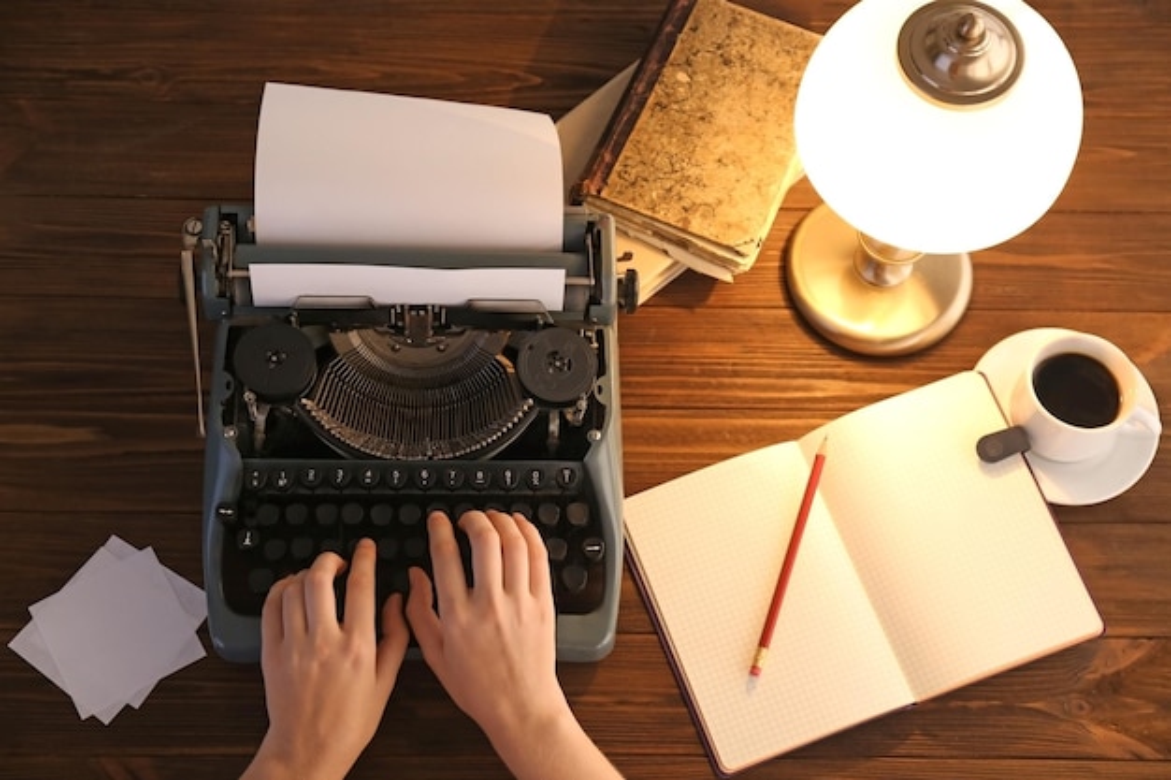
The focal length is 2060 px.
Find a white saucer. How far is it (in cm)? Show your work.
Pixel: (1084, 472)
Edge pixels: (994, 346), (1123, 491)
Span in pixels = √((1123 − 994)² + (491 − 346)²) = 194 px
Real span ≈ 14.2 cm
Distance from the camera = focal length × real span / span in pixels = 2060 × 14.2 / 194 = 150.8 cm
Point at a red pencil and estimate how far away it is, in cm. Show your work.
Pixel: (788, 562)
Edge pixels: (754, 676), (827, 436)
Span in pixels = √((827 − 754)² + (676 − 436)²) = 251 px
Real span ≈ 17.9 cm
Distance from the camera = focal length × real span / span in pixels = 2060 × 17.9 / 251 = 146.9 cm
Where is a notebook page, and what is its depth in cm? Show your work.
Pixel: (730, 603)
Edge pixels: (693, 476), (824, 734)
Span in pixels = √((824 − 693)² + (734 − 476)²) = 289 px
Real span ≈ 20.7 cm
Distance from the camera = focal length × real span / span in pixels = 2060 × 20.7 / 289 = 147.6 cm
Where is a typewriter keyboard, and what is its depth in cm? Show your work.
Pixel: (399, 520)
Edge pixels: (219, 520), (597, 517)
Span in pixels = √((597 − 219)² + (520 − 517)²) = 378 px
Real span ≈ 26.2 cm
Distance from the camera = focal length × real span / span in pixels = 2060 × 26.2 / 378 = 142.8 cm
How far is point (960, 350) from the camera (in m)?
1.568
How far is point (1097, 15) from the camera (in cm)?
167.8
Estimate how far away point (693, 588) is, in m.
1.479
